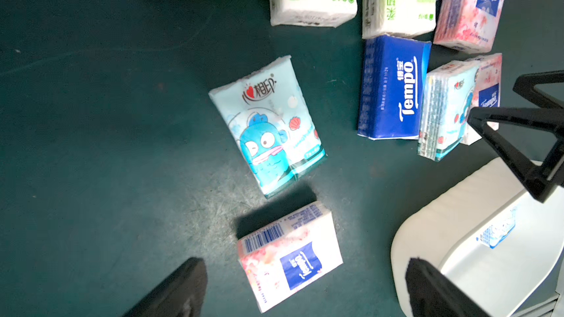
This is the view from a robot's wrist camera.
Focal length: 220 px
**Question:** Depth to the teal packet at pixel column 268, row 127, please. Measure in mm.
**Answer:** 134 millimeters

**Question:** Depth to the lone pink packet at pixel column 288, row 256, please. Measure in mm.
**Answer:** 161 millimeters

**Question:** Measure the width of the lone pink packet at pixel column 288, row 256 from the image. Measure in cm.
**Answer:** 7.1 centimeters

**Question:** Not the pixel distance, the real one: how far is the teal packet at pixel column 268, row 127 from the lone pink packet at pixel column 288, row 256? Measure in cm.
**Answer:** 9.0 centimeters

